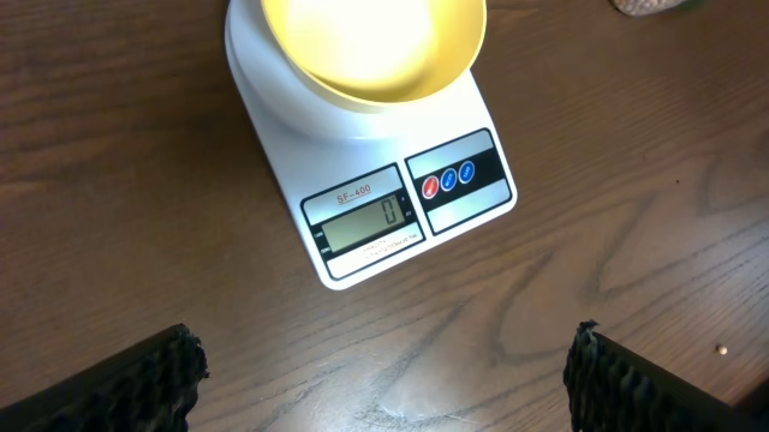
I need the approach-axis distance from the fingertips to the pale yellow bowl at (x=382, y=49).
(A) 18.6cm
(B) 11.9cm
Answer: A
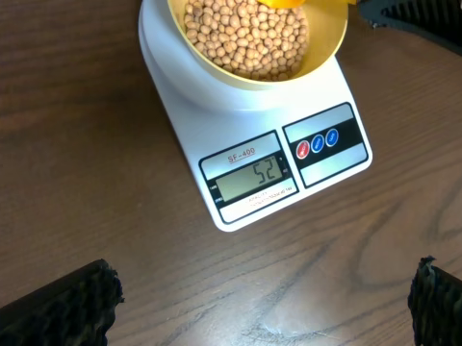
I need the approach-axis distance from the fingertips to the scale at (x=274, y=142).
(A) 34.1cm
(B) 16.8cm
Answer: B
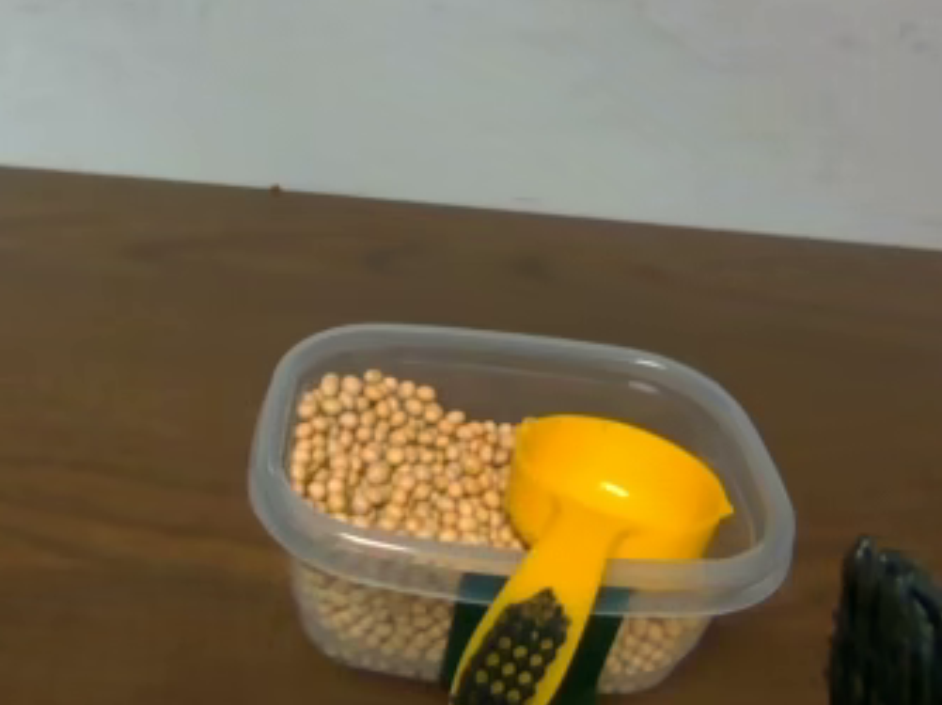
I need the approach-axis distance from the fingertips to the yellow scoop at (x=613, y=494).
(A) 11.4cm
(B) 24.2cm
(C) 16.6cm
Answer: C
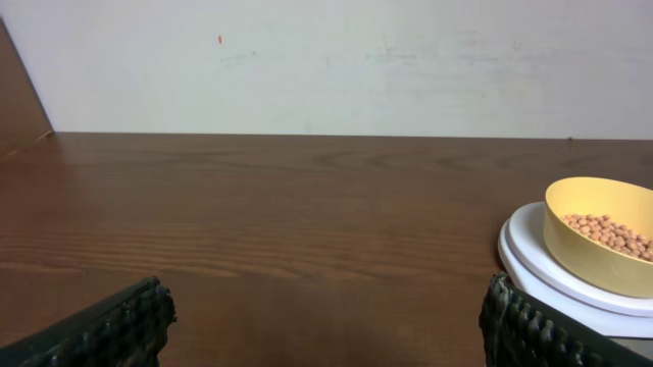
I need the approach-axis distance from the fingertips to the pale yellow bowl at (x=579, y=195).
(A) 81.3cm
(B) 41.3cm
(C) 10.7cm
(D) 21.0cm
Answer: D
